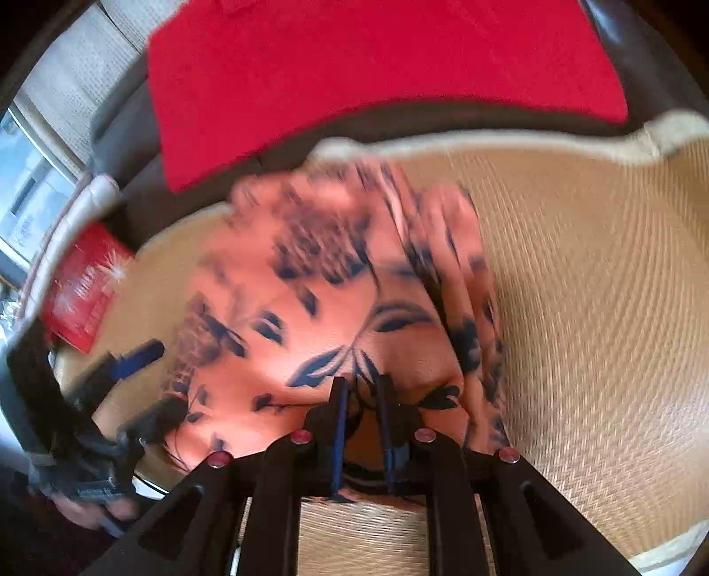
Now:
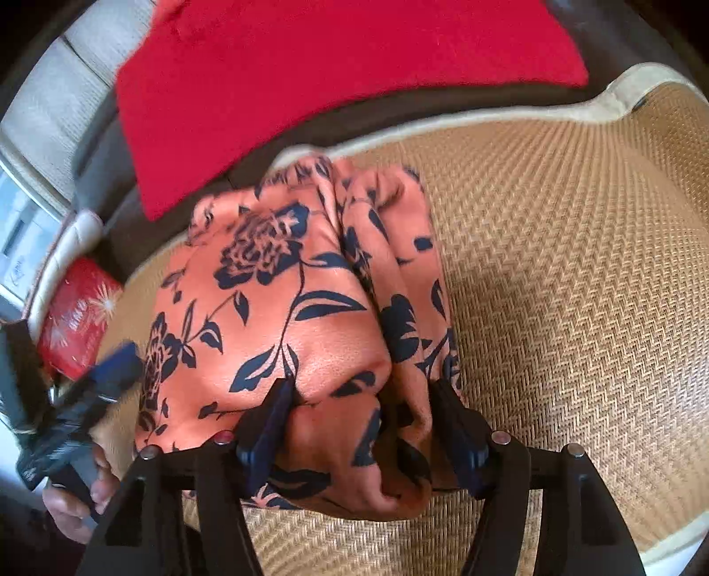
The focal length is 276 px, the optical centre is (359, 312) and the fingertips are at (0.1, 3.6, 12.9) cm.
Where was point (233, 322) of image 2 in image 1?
[294, 315]
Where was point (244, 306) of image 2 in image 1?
[310, 302]
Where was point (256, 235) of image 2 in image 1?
[316, 229]
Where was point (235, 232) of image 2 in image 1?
[285, 220]
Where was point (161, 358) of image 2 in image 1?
[198, 341]
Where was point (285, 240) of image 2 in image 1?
[350, 239]
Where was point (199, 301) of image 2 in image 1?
[248, 288]
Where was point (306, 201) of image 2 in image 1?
[371, 205]
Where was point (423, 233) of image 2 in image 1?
[478, 254]
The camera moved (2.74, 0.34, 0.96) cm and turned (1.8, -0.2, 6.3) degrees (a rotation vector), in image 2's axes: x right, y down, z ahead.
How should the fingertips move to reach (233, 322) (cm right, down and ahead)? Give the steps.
Match in image 1: (294, 315)
Lens distortion: too large to triangulate
Depth ≈ 11.9 cm
Right of the camera ≈ -5.9 cm
Down from the camera ≈ 0.5 cm
From the fingertips = (right, down, depth) - fingertips = (-5.9, 0.5, 11.9) - (0.1, 3.6, 12.9) = (-6.0, -3.1, -1.0) cm
Between the fingers? no
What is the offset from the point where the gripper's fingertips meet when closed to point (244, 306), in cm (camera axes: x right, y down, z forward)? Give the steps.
Match in image 1: (310, 302)
Lens distortion: too large to triangulate
Depth ≈ 12.0 cm
Right of the camera ≈ -5.3 cm
Down from the camera ≈ -0.3 cm
From the fingertips = (right, down, depth) - fingertips = (-5.3, -0.3, 12.0) - (0.1, 3.6, 12.9) = (-5.4, -3.9, -0.9) cm
Between the fingers? no
